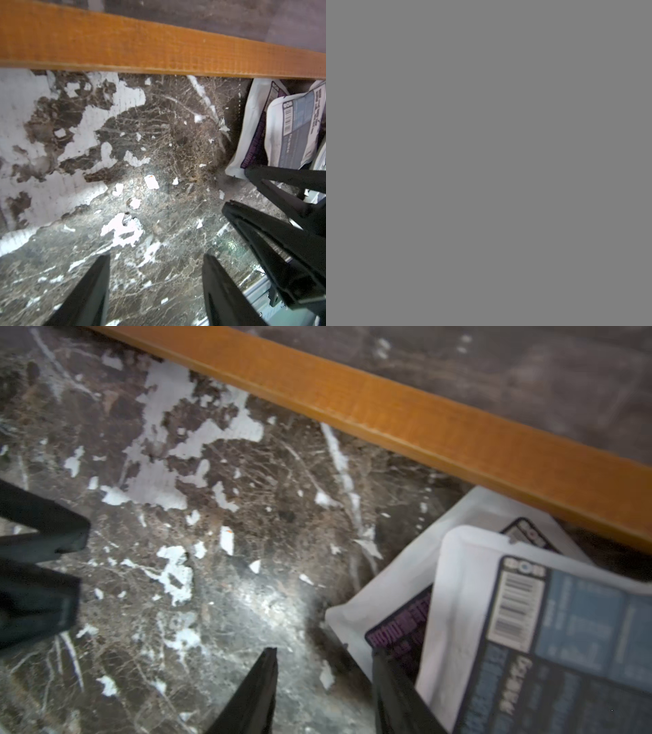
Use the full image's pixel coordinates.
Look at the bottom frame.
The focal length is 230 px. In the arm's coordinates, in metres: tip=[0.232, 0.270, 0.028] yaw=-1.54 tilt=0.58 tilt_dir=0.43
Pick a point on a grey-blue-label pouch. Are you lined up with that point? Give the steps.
Grey-blue-label pouch: at (564, 626)
Spot straight below the gripper: (334, 643)
Offset right in the image ≈ 0.087 m
Offset up in the image ≈ 0.018 m
Image right, in the arm's axes = (cos(yaw), sin(yaw)) = (cos(-1.54), sin(-1.54)) = (0.031, -1.000)
Image up, in the arm's axes = (-sin(yaw), cos(yaw)) = (1.000, 0.031)
Move = offset right × image right + offset up × image up = 0.087 × (0.031, -1.000) + 0.018 × (1.000, 0.031) = (0.021, -0.086) m
New position = tip + move = (0.232, 0.270) + (0.021, -0.086) = (0.253, 0.184) m
Distance to move = √(0.021² + (-0.086)²) = 0.089 m
Lined up (within 0.02 m)? 0.089 ≥ 0.02, so no
